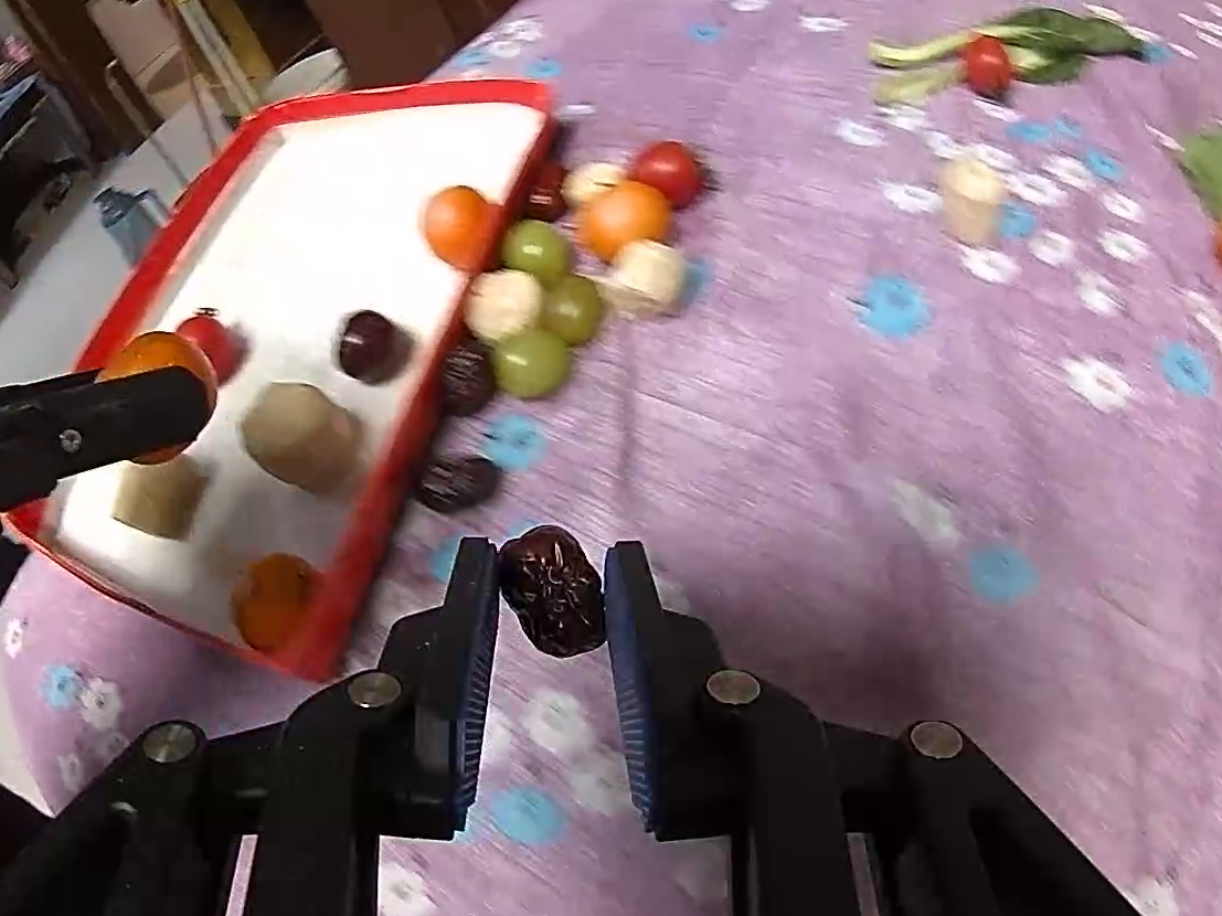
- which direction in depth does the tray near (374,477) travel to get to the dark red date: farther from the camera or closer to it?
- closer
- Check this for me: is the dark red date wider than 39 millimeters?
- no
